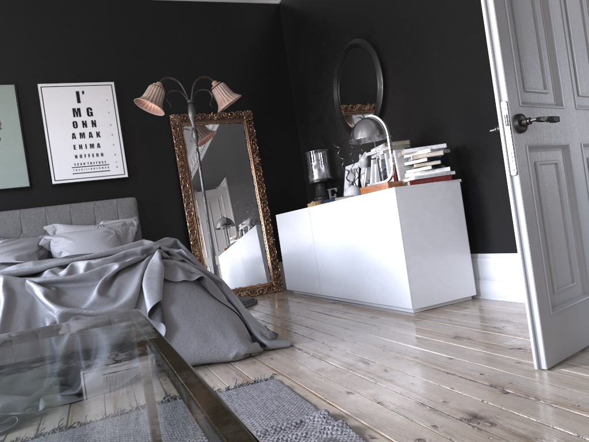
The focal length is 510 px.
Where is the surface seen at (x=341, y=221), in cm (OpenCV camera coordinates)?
(39, -8, 425)

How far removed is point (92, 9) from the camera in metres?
5.58

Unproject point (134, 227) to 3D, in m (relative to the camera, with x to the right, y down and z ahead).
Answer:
(-1.63, -0.04, 5.20)

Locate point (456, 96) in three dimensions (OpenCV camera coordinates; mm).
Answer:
(1182, -983, 3722)

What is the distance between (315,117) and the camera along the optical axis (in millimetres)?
5906

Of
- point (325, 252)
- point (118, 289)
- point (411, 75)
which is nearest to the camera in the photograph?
point (118, 289)

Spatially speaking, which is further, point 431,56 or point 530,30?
point 431,56

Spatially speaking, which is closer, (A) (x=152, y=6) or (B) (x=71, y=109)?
(B) (x=71, y=109)

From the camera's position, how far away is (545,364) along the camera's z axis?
2022 millimetres

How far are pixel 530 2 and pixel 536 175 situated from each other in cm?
78

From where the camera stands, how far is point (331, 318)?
3.82 meters

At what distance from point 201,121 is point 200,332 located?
140 inches

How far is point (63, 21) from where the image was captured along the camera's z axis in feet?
17.9

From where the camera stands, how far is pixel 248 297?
5367mm

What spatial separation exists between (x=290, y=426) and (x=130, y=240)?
3748 mm

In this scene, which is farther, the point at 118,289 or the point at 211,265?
the point at 211,265

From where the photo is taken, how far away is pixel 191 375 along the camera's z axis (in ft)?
1.81

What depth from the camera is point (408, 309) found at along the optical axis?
142 inches

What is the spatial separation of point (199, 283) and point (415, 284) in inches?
57.1

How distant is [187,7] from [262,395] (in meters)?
5.14

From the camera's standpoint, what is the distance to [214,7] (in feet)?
20.0

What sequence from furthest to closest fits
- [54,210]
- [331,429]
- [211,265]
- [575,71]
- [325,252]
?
[211,265], [54,210], [325,252], [575,71], [331,429]

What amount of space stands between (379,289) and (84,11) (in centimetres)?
441
